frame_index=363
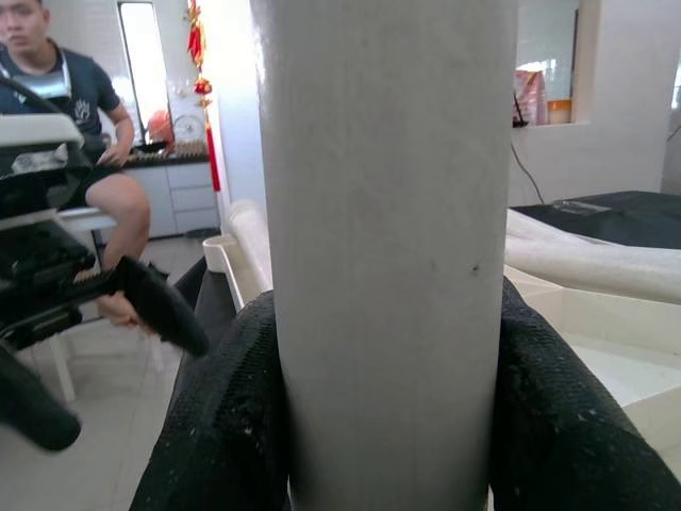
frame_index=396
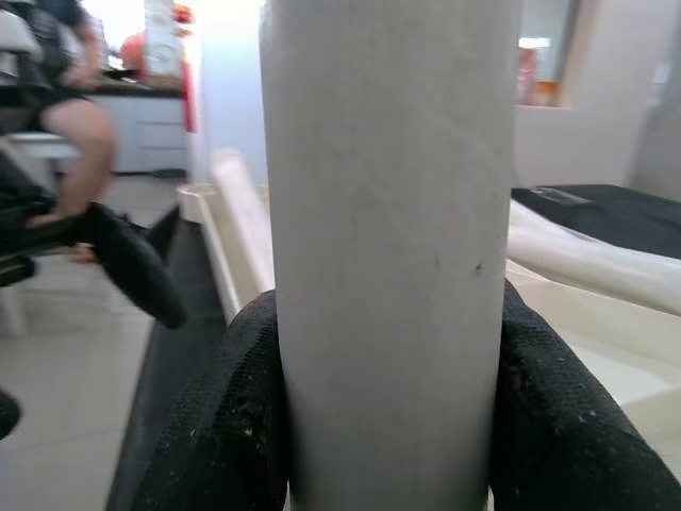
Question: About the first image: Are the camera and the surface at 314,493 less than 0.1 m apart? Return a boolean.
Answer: true

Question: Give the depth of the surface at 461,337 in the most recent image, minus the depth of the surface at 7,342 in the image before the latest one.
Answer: -0.143 m

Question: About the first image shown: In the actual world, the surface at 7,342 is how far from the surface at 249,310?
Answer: 0.191 m

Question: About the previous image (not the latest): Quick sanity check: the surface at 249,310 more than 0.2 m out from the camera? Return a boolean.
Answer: false

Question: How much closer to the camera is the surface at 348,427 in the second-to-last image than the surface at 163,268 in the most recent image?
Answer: 0.159 m

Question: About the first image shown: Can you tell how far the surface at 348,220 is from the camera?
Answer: 0.056 m

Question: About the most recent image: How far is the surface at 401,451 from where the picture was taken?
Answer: 0.061 m

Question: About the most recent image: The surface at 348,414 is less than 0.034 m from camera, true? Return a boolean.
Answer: false

